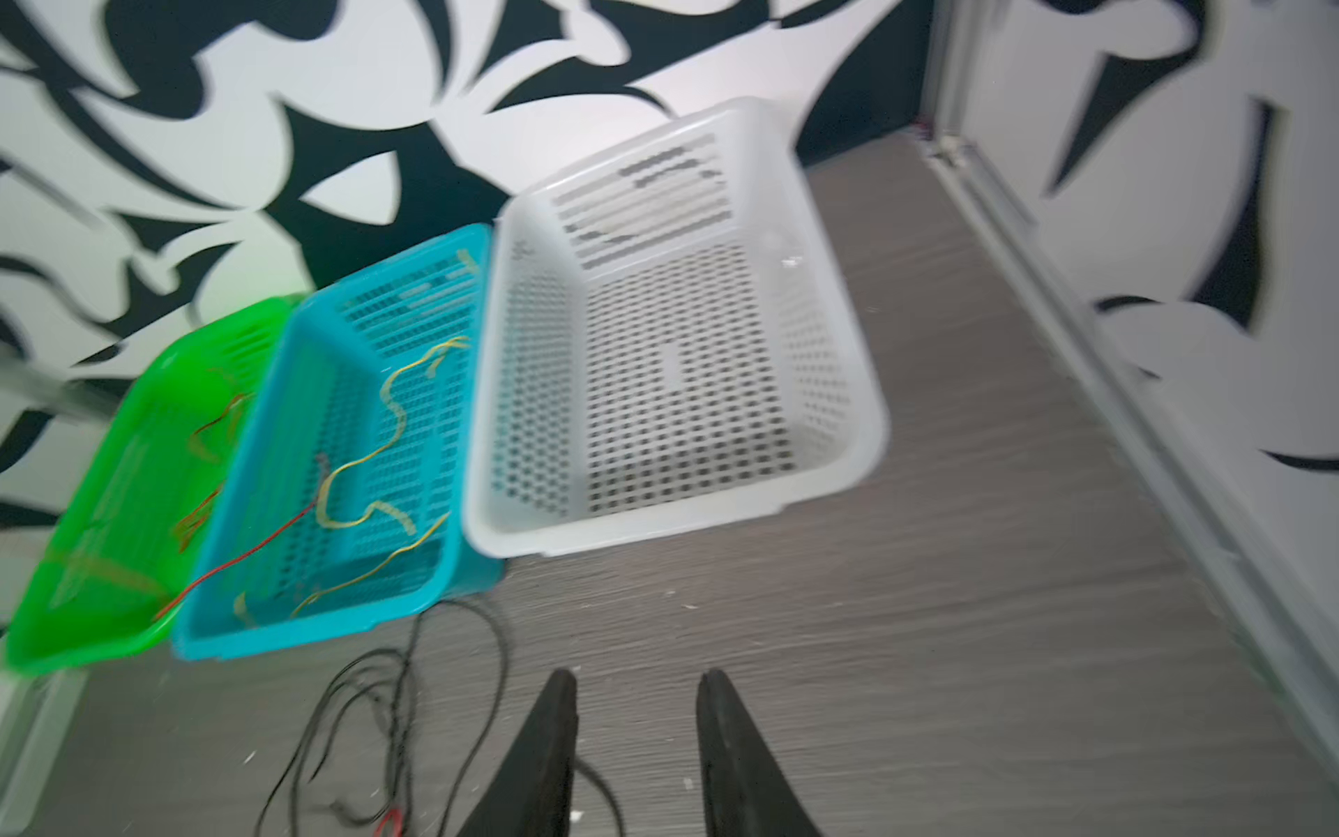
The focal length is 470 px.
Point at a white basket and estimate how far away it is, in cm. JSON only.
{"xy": [681, 402], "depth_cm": 41.4}
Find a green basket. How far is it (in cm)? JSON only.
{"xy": [114, 570], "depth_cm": 51.7}
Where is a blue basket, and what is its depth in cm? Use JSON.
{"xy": [406, 303], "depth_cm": 52.5}
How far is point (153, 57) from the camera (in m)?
0.397
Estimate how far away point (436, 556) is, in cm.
43.2
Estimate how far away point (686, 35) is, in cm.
42.1
